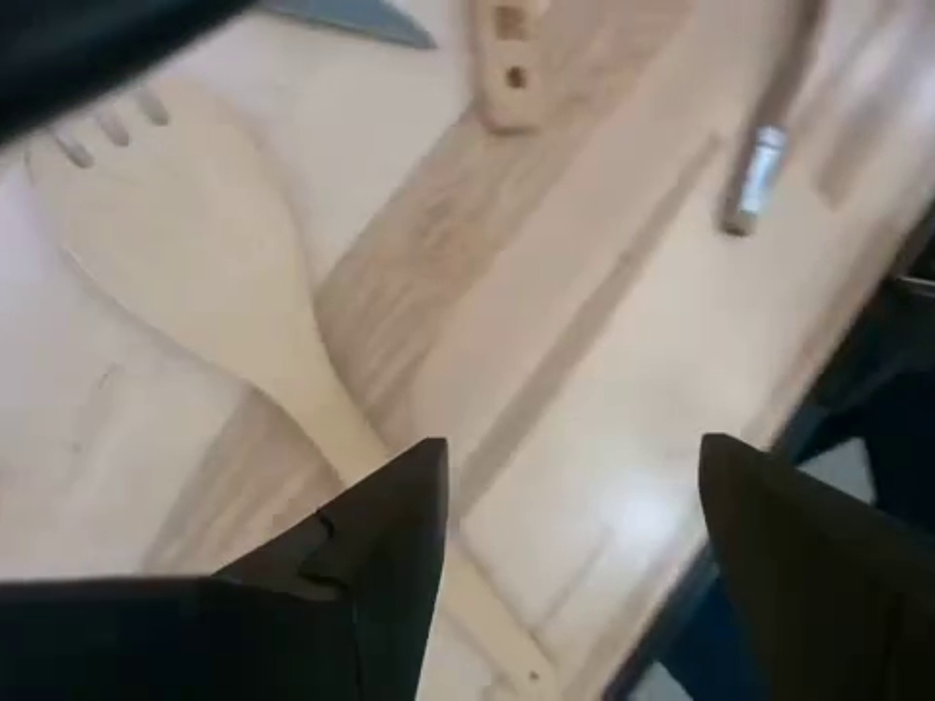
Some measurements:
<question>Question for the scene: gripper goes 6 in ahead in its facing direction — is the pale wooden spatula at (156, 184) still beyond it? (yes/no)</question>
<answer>no</answer>
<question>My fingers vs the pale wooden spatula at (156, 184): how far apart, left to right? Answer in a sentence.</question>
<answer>In the left-right direction, the pale wooden spatula at (156, 184) is displaced from the claw by 5.0 in left.</answer>
